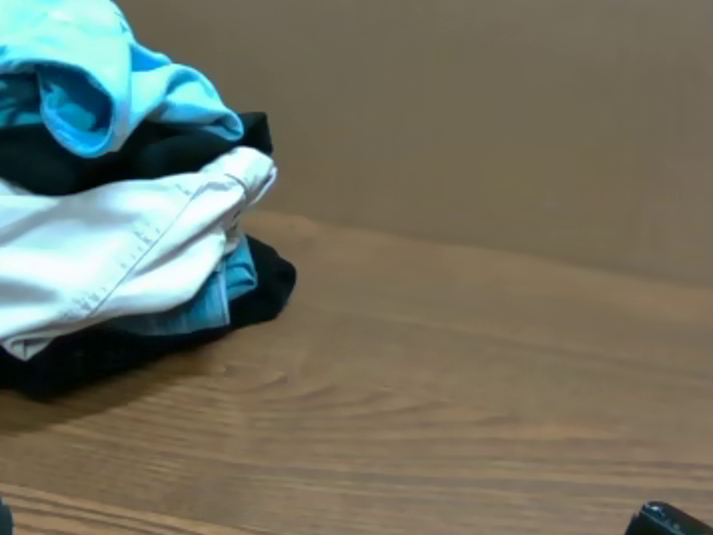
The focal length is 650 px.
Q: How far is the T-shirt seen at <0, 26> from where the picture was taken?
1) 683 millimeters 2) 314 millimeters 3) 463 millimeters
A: 2
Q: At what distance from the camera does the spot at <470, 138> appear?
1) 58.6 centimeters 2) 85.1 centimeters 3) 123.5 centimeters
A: 1
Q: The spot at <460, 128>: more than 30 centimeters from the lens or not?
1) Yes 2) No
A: 1
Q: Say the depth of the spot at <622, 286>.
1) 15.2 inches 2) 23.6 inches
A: 2
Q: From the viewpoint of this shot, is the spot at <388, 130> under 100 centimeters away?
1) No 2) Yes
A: 2
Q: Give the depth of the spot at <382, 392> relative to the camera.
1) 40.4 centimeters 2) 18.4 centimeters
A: 1
